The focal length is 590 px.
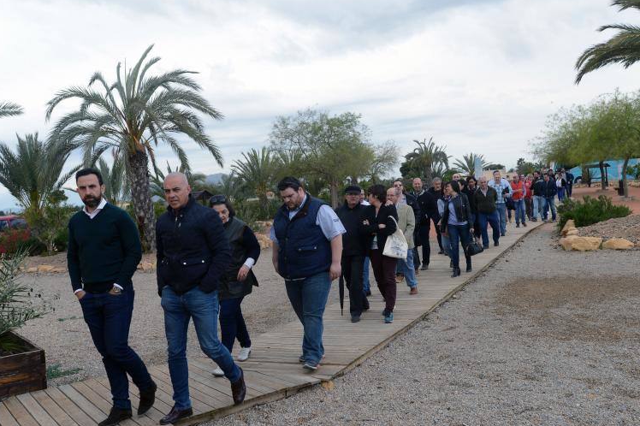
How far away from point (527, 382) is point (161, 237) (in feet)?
10.1

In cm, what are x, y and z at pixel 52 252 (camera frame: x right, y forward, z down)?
(-930, 2046, 139)

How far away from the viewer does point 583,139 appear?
34.6 meters

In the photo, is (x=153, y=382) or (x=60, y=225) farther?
(x=60, y=225)

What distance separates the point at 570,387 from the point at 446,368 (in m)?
1.09

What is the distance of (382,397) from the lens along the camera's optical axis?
459 centimetres

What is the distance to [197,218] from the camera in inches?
155

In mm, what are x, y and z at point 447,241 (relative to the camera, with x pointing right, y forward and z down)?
(2243, 10321, 506)

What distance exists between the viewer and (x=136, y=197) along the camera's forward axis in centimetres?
1760

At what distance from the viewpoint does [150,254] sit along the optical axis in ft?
58.2

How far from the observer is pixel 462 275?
993 cm

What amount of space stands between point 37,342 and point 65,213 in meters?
13.9

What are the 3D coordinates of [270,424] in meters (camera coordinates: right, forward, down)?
(-0.35, 4.17, 1.51)

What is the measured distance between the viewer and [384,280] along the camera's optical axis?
6808 millimetres

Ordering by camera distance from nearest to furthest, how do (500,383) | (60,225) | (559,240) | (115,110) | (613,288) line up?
1. (500,383)
2. (613,288)
3. (559,240)
4. (115,110)
5. (60,225)

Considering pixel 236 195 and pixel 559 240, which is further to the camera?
pixel 236 195

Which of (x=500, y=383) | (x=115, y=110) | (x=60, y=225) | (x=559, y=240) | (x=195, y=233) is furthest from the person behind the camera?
(x=60, y=225)

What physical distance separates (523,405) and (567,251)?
973cm

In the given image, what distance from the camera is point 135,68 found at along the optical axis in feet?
56.5

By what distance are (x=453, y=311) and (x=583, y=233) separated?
8.15 metres

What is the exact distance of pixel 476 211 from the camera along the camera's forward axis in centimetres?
1255

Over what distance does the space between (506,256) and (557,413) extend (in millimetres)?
9192

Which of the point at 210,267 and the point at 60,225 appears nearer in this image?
the point at 210,267
